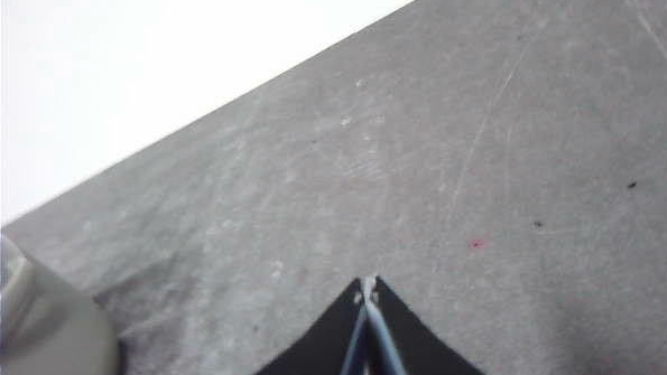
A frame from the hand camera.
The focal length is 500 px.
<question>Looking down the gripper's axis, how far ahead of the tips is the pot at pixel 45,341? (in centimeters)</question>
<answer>About 13.7 centimeters, forward only.</answer>
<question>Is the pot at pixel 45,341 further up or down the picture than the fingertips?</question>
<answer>The pot at pixel 45,341 is further down in the picture.</answer>
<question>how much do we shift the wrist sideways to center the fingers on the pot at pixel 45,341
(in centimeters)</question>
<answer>Looks like 19.3 centimeters left.</answer>
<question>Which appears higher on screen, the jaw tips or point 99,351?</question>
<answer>In the photo, the jaw tips appear higher than point 99,351.</answer>
